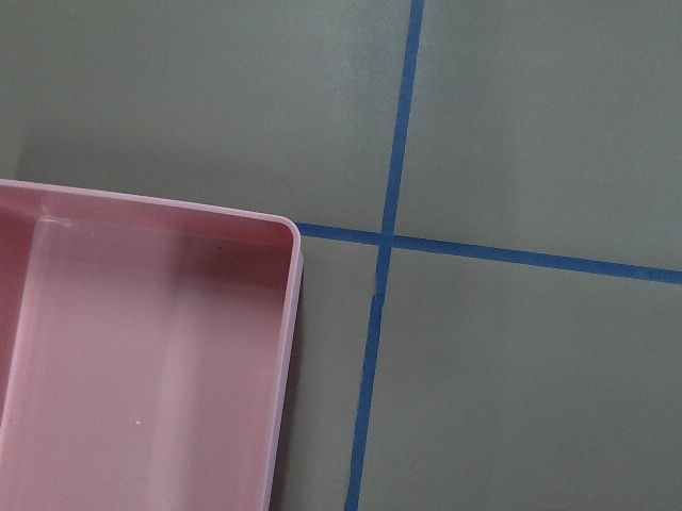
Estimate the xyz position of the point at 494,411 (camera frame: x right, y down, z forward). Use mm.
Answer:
(120, 124, 388)

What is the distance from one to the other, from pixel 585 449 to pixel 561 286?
128mm

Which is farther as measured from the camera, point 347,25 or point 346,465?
point 347,25

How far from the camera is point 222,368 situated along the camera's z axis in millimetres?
395

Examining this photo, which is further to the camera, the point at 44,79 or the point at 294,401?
the point at 44,79

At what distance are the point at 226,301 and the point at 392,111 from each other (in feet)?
0.682

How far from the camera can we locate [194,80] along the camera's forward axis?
1.365 ft

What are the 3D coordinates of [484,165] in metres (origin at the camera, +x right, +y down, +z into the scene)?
(0.116, -0.072, 0.403)

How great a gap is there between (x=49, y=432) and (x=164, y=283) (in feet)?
0.495

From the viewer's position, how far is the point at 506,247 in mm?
398

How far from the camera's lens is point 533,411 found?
1.272ft

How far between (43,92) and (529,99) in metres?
0.410

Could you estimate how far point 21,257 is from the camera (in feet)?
1.309

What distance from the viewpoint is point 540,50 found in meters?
0.409

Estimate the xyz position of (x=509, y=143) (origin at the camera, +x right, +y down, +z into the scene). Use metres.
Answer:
(0.137, -0.091, 0.404)

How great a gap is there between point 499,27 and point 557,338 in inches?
10.26

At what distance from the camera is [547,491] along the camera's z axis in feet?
1.255

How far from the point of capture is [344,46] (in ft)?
1.359

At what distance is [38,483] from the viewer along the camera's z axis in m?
0.392

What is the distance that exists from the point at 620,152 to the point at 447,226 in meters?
0.154

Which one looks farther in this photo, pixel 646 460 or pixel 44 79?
pixel 44 79
